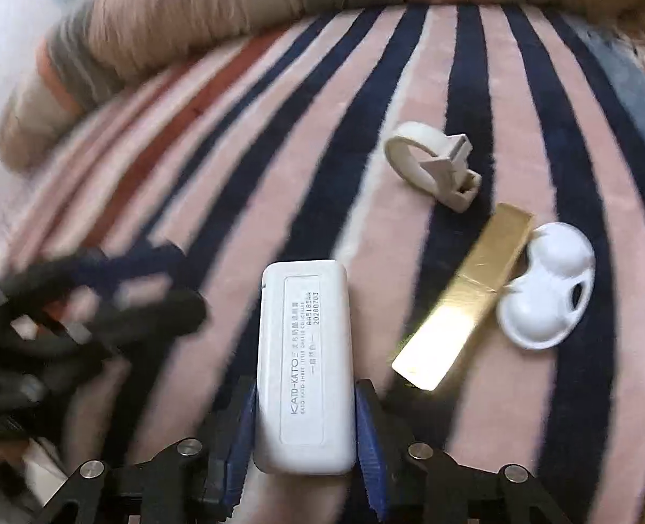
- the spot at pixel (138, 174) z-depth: 284 mm.
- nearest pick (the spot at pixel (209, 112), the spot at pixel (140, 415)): The spot at pixel (140, 415).
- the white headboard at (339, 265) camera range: Not visible.
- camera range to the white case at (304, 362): 110 mm.
